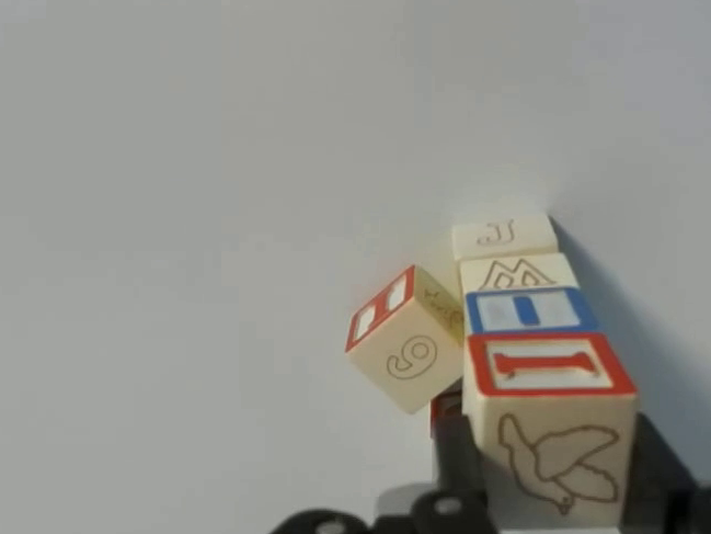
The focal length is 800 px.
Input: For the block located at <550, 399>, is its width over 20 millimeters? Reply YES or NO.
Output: YES
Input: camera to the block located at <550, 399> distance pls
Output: 152 millimeters
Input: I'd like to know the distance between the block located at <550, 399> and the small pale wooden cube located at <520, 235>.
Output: 98 millimeters
